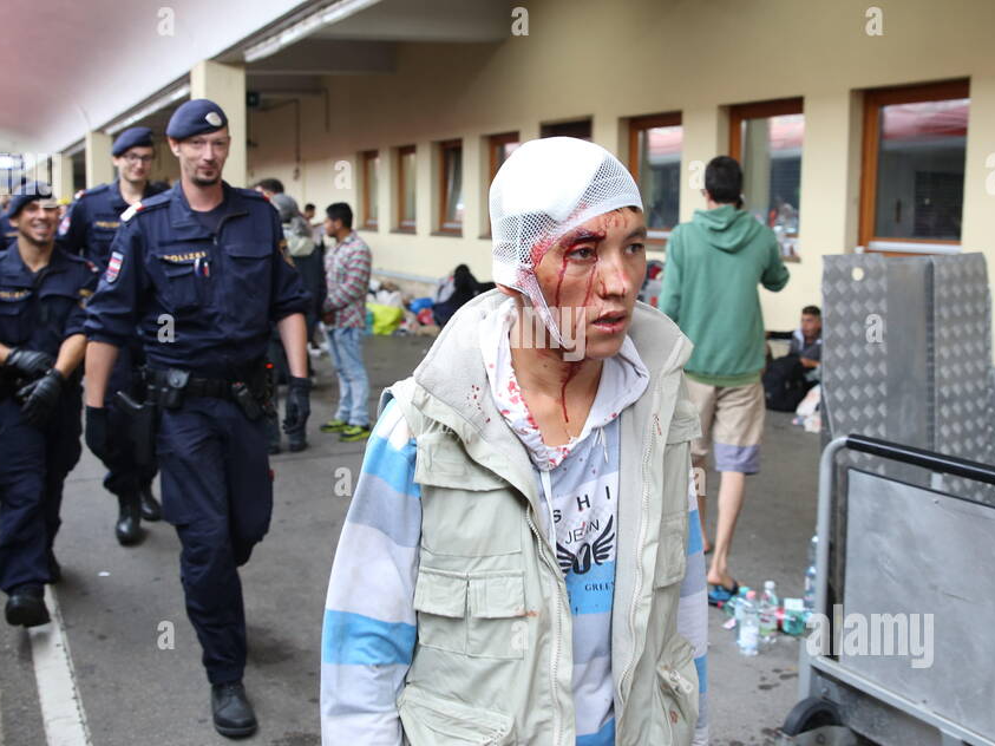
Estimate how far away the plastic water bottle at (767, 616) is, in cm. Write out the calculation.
Endpoints: (770, 580), (767, 644)
Physical size ≈ 29.4 cm
Size in pixels = √((770 - 767)² + (644 - 580)²) = 64 px
Focal length ≈ 1070 px
Depth = focal length × physical size / size in pixels = 1070 × 29.4 / 64 = 491.5 cm
